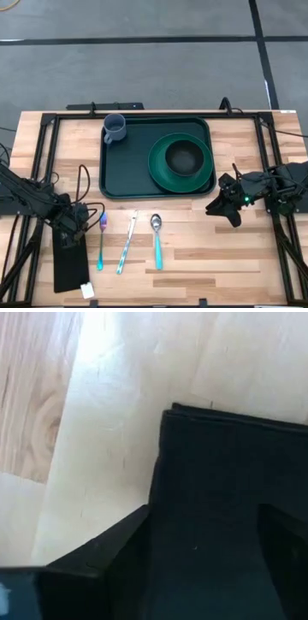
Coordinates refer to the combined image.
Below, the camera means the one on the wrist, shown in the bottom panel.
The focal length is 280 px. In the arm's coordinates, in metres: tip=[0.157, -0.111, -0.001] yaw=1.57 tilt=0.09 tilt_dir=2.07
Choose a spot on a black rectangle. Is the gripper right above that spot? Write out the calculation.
Black rectangle: pixel (207, 484)
Spot straight below the gripper: (205, 505)
Gap right in the image ≈ 0.000 m
Gap up in the image ≈ 0.009 m
Image right, in the arm's axes = (cos(yaw), sin(yaw)) = (cos(1.57), sin(1.57)) = (0.001, 1.000)
Image up, in the arm's axes = (-sin(yaw), cos(yaw)) = (-1.000, 0.001)
Move = gap right × image right + gap up × image up = 0.000 × (0.001, 1.000) + 0.009 × (-1.000, 0.001) = (-0.009, 0.000) m
Goal = tip + move = (0.157, -0.111) + (-0.009, 0.000) = (0.148, -0.111) m
Distance to move = √((-0.009)² + 0.000²) = 0.009 m
Lined up (within 0.02 m)? 0.009 < 0.02, so yes
